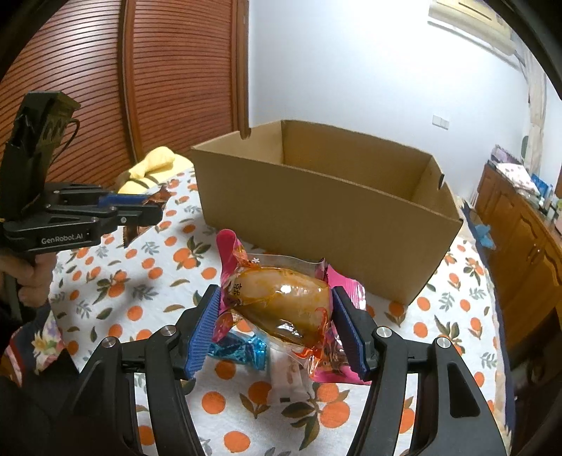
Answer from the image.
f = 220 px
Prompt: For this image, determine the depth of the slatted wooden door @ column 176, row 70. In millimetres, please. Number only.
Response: 689

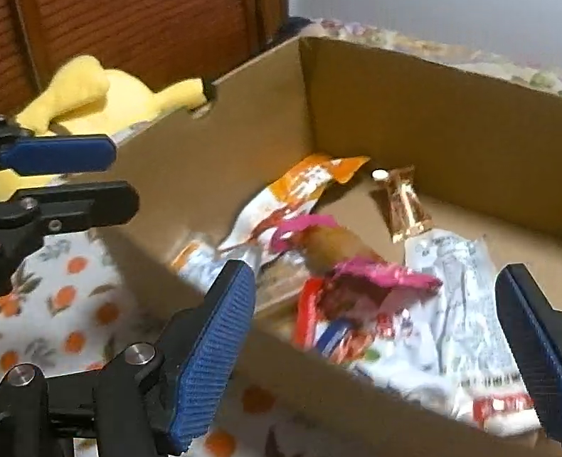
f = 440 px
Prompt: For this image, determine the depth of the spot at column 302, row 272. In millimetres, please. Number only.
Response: 299

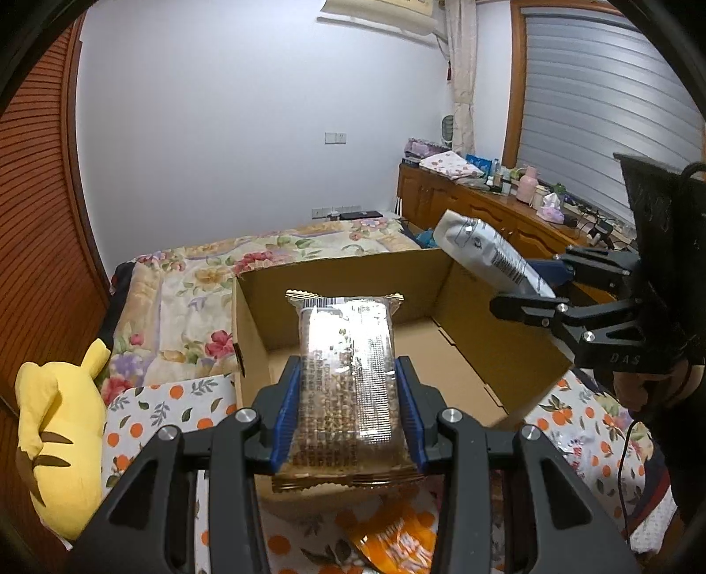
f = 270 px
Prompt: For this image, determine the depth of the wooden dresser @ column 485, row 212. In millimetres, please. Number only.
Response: 1409

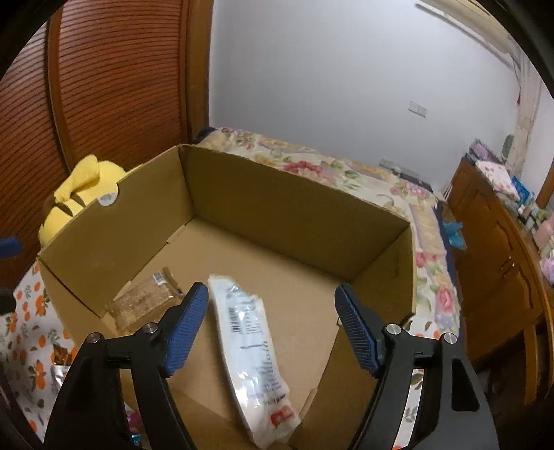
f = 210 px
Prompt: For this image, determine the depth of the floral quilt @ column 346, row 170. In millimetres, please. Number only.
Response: 1057

